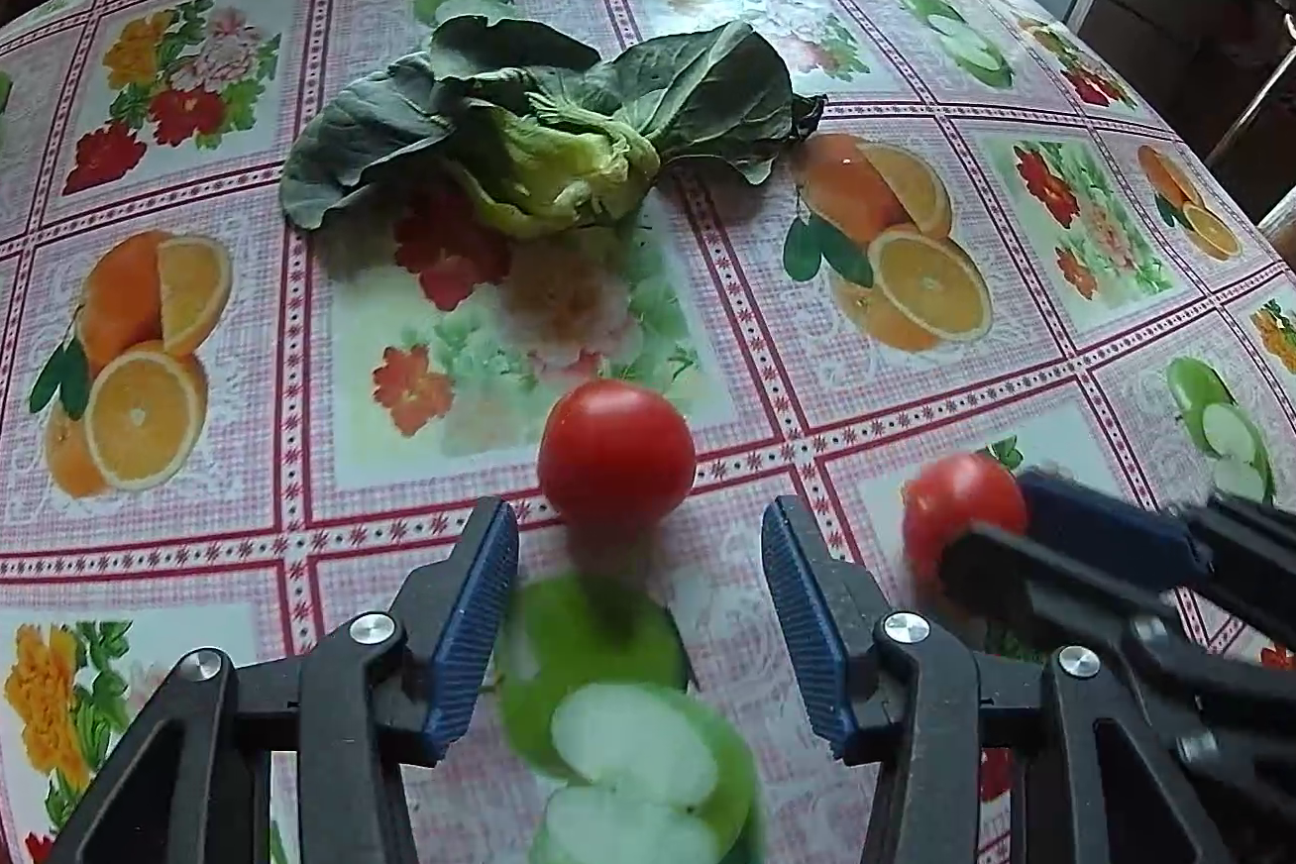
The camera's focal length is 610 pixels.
What gripper opening do I need for the red tomato seen at (615, 461)? Measure in meters. Just the number. Answer: 0.031
please estimate depth for the red tomato seen at (615, 461)
Measure in meters. Just the number. Answer: 0.116
What is the depth value of the small orange fruit seen at (191, 264)? Measure in meters. Just the number. Answer: 0.151
How far apart, point to point, are the small orange fruit seen at (191, 264) and the red tomato seen at (615, 461)? Measure in meters. Just the number. Answer: 0.146
